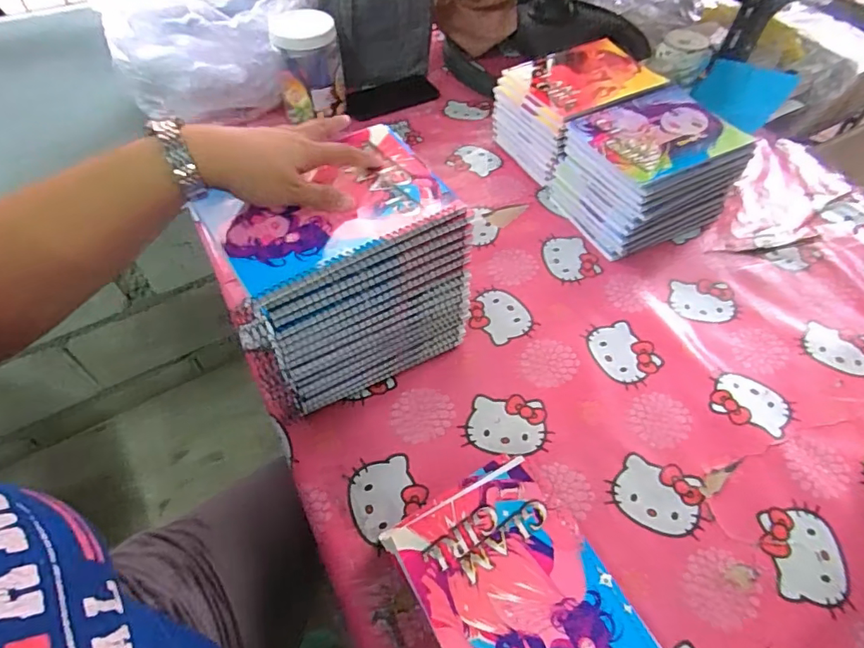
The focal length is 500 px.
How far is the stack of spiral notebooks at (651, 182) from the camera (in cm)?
69.7
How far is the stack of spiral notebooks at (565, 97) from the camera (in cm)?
78.2
